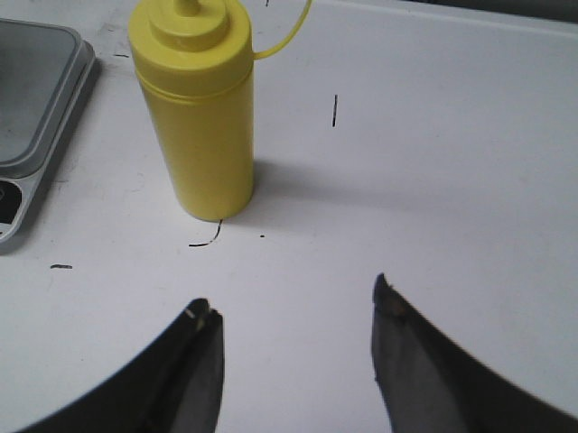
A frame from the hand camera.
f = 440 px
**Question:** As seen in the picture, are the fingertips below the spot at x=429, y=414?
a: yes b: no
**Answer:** b

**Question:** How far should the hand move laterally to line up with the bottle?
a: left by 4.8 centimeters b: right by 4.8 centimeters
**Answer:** a

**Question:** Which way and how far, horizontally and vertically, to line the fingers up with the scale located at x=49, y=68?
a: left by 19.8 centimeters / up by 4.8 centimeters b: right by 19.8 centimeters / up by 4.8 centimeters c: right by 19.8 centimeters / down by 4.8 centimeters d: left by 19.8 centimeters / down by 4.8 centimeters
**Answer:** a

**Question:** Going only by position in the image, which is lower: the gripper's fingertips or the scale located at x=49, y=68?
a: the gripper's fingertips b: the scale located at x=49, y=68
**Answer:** a

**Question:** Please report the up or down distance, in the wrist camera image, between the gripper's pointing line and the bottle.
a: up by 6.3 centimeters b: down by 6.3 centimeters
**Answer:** a

